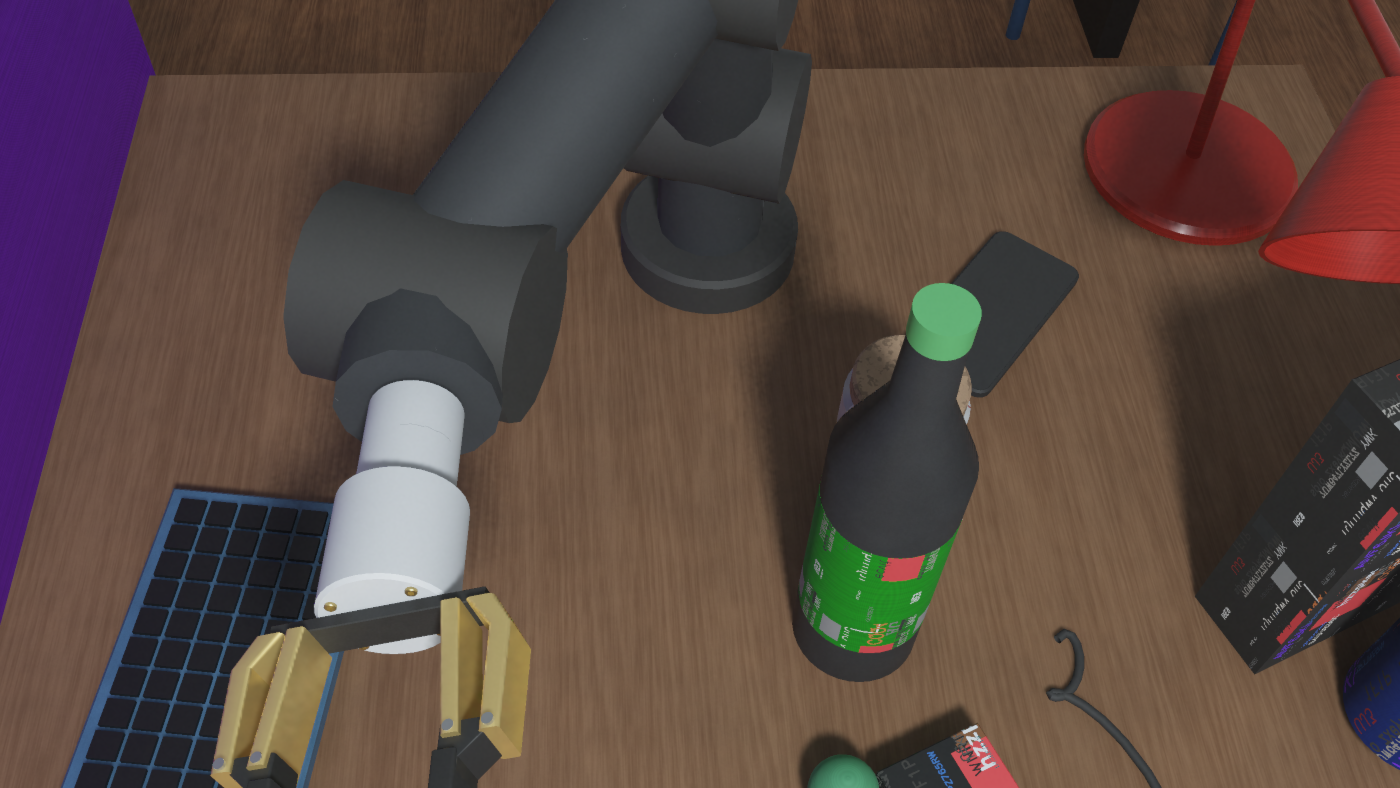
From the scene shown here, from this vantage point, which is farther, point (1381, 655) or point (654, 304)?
point (654, 304)

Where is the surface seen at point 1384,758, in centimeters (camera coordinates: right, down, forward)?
(39.6, 21.1, 77.1)

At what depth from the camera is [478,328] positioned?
23.70 inches

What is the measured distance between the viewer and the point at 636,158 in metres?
0.871

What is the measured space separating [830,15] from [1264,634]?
2.019 metres

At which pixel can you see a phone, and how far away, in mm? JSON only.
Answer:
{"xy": [1010, 303], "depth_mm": 966}

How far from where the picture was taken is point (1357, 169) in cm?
65.7

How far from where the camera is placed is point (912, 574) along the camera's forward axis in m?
0.691

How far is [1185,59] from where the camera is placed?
8.418 ft

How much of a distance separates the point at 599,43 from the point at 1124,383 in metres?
0.485

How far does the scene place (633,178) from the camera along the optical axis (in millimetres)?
1037

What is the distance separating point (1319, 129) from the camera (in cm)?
110.2

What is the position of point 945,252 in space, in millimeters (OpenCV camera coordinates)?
(185, -107, 1004)

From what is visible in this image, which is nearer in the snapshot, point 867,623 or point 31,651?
point 867,623

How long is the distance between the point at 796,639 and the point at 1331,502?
308mm

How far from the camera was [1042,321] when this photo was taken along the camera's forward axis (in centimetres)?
95.7

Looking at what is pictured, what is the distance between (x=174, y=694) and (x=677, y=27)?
466 millimetres

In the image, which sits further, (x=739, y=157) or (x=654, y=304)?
(x=654, y=304)
